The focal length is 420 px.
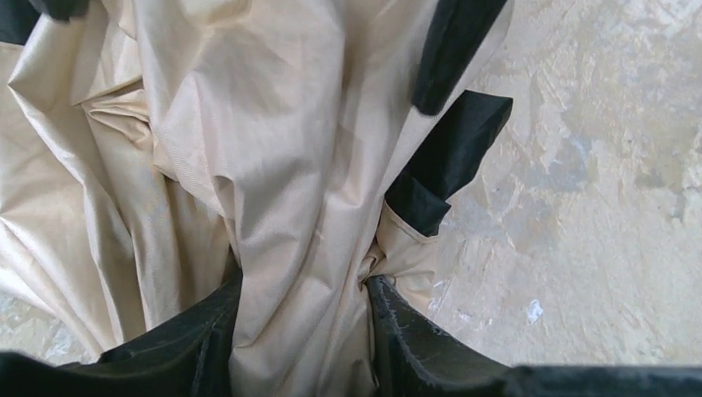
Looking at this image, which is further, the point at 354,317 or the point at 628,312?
the point at 628,312

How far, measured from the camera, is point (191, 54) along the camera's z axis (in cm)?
8.7

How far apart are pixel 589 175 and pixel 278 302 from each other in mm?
165

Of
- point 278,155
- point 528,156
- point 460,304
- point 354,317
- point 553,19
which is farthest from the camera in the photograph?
point 553,19

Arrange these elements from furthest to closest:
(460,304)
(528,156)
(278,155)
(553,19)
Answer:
(553,19)
(528,156)
(460,304)
(278,155)

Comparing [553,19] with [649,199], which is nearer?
[649,199]

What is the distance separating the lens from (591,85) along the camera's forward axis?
21.3 centimetres

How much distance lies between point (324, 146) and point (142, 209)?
6.4cm

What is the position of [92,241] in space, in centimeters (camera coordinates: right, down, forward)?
(-6.9, 1.1, 10.9)

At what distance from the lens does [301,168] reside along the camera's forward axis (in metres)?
0.081

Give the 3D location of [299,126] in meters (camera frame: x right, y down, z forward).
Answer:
(-0.010, -0.013, 0.079)

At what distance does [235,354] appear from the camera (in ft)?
0.306

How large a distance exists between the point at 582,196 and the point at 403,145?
0.140 metres

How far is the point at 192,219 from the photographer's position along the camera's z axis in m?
0.120

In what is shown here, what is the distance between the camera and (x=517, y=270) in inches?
6.79

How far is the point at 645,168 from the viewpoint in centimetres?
20.1

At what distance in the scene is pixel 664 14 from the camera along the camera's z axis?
0.239 meters

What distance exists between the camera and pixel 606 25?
229 millimetres

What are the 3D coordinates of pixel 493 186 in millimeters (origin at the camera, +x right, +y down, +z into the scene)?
(61, -5, 184)

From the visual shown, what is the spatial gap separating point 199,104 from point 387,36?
0.040 metres

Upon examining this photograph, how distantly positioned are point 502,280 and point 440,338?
94 mm

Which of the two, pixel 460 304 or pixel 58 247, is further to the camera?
pixel 460 304
